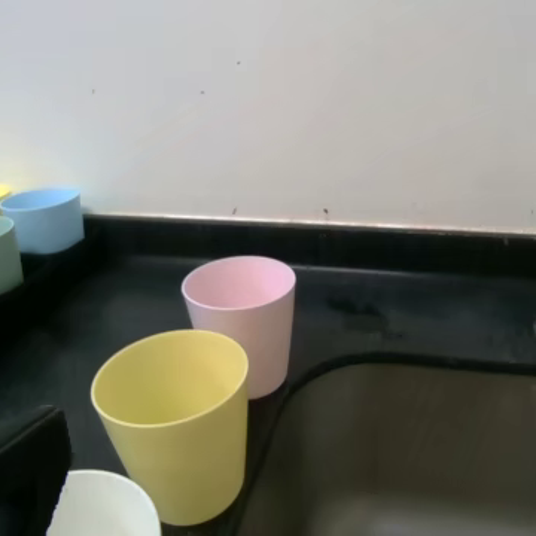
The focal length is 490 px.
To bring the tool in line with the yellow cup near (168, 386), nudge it left.
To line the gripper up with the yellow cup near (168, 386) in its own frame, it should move 8.1 centimetres to the left and 11.5 centimetres down.
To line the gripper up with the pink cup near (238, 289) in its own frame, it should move 5.4 centimetres to the left and 11.0 centimetres down.
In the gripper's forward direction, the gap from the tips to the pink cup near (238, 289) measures 24.8 centimetres.
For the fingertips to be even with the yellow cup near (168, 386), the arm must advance 14.6 centimetres.
